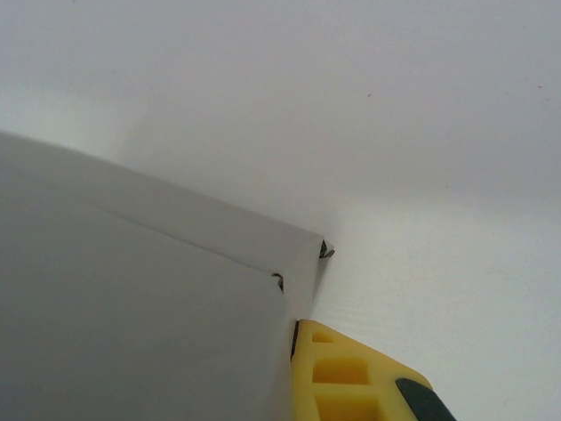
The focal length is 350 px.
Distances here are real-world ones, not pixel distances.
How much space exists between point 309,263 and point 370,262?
36mm

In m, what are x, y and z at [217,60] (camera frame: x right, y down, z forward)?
(-0.042, -0.101, 0.232)

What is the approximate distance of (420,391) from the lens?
60 mm

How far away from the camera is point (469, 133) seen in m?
0.21

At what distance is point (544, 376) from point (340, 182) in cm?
15.4

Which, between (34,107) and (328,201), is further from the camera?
(34,107)

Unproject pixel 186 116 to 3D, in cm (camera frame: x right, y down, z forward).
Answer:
(-6.3, -6.3, 23.1)

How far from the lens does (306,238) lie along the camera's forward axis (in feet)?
0.69

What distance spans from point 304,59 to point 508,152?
137 millimetres

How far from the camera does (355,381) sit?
7.2 cm

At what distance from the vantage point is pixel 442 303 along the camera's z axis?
0.20 metres

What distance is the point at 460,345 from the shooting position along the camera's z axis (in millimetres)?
193

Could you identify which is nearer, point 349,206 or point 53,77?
point 349,206

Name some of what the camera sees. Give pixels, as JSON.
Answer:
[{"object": "paper box", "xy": [130, 309]}]

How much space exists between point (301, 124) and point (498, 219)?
5.08 inches

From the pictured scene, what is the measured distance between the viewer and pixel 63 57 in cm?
24.9

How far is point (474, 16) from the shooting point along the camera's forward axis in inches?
8.39
